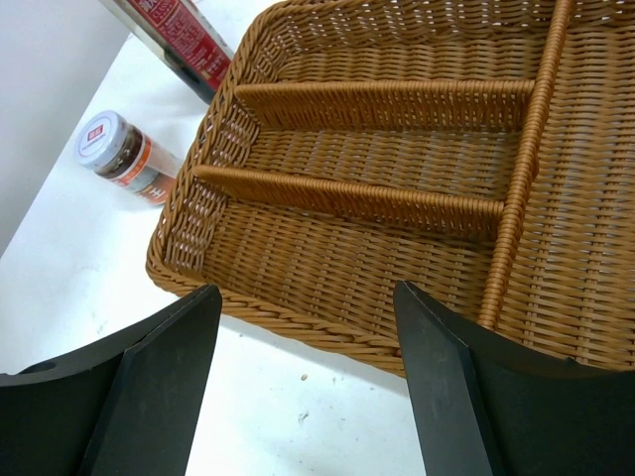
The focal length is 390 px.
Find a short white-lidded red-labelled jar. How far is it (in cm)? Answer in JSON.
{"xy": [111, 148], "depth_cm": 36.3}
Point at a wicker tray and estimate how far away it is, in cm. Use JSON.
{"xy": [375, 136], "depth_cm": 33.5}
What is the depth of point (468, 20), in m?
0.31
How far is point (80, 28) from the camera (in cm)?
64.3
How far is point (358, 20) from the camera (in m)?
0.35
